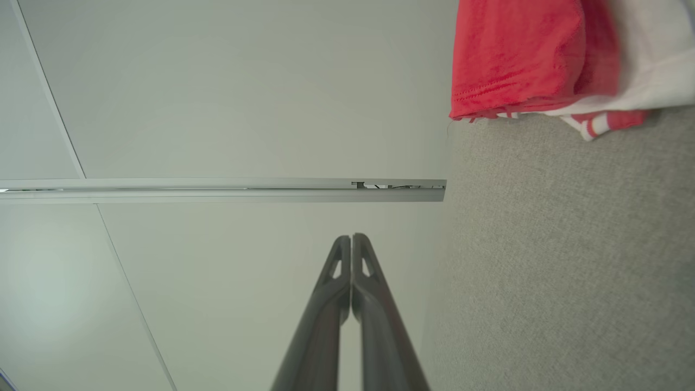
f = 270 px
Query: How far away from the viewer does point (x=357, y=198) sit? (in cm) Leave out the unit.
Result: 74.9
Query: how far away is point (x=213, y=50) from the camera in this shot
(in cm) Leave out the unit.
Result: 59.9
Query: Tell me how far it is between point (x=78, y=112) and point (x=213, y=50). (in cm) Leave out the unit.
Result: 39.7
Query: For this image, determine the depth of point (x=377, y=17). (in cm) Leave out the unit.
Result: 57.2
